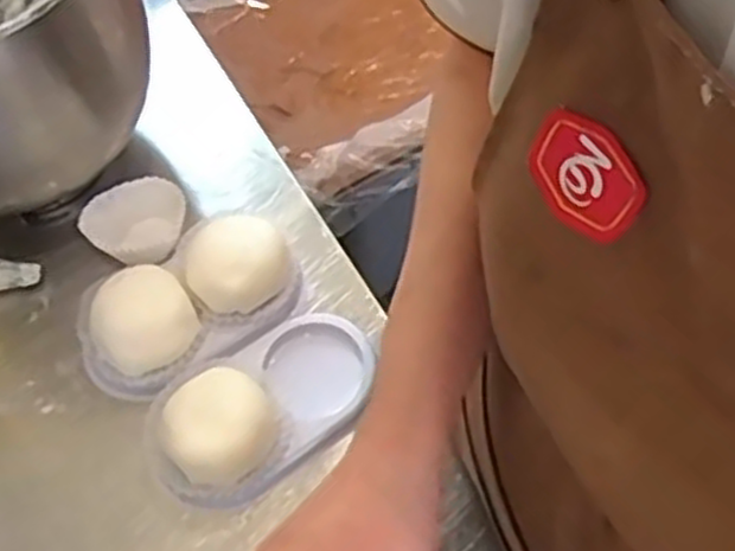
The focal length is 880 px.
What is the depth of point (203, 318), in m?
0.538
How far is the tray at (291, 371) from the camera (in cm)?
52.3
